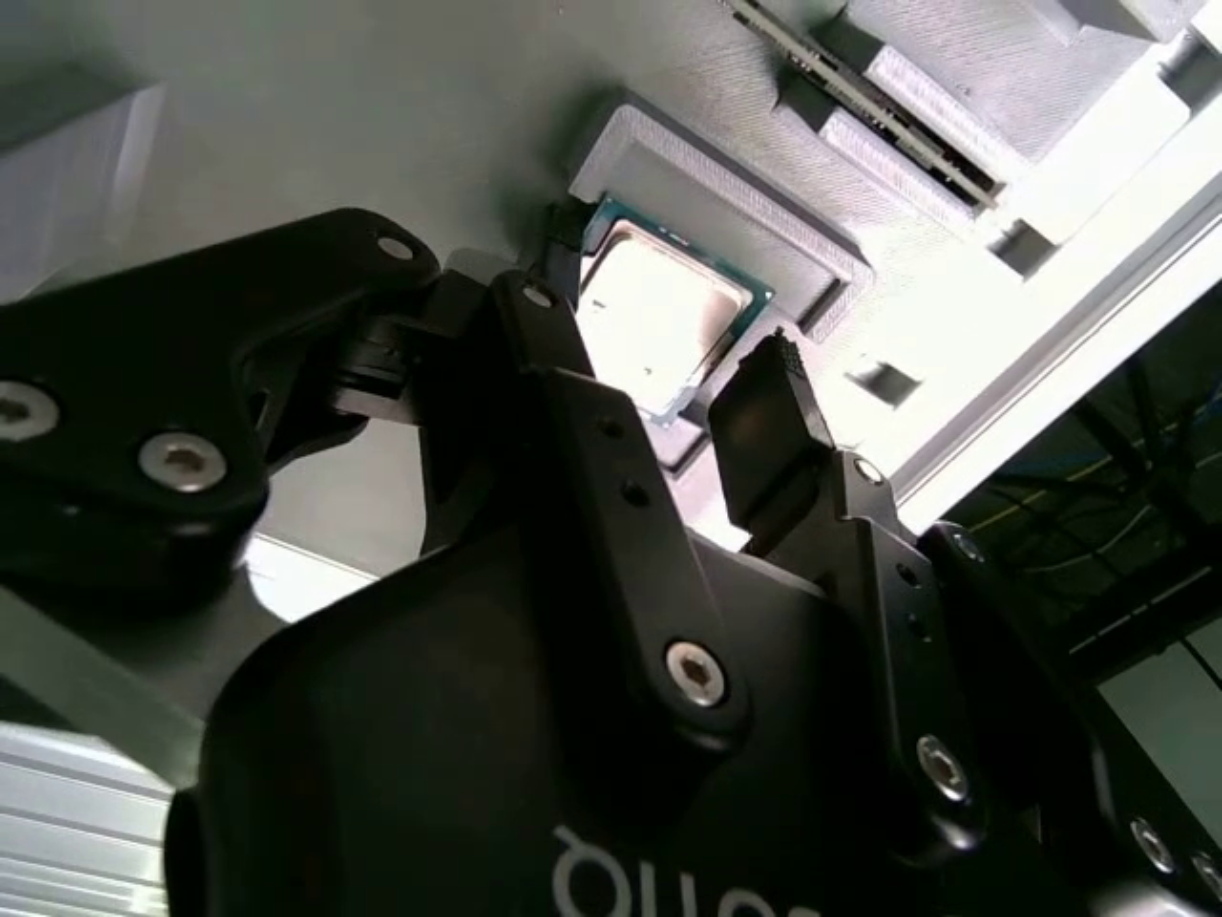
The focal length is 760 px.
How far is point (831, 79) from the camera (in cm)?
11.4
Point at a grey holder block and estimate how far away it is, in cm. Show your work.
Location: (79, 132)
Edge pixels: (81, 69), (81, 256)
Span in pixels = 256 - 69 = 187 px
Physical span ~ 3.1 cm
Distance = focal length * physical span / span in pixels = 760 * 3.1 / 187 = 12.6 cm
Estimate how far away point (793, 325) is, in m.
0.157
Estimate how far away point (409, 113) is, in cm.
13.3
